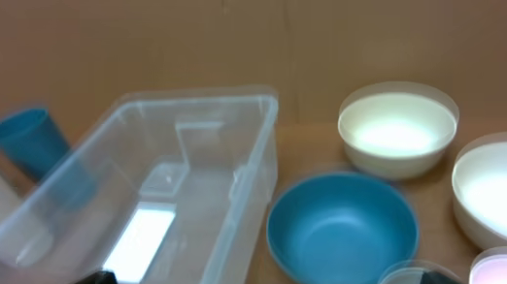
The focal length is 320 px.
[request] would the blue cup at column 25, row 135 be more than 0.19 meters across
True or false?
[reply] false
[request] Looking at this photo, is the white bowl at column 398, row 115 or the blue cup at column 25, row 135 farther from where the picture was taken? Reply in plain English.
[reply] Of the white bowl at column 398, row 115 and the blue cup at column 25, row 135, the more distant from the viewpoint is the white bowl.
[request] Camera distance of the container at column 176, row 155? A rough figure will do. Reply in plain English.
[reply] The image puts the container at column 176, row 155 at a depth of 0.58 meters.
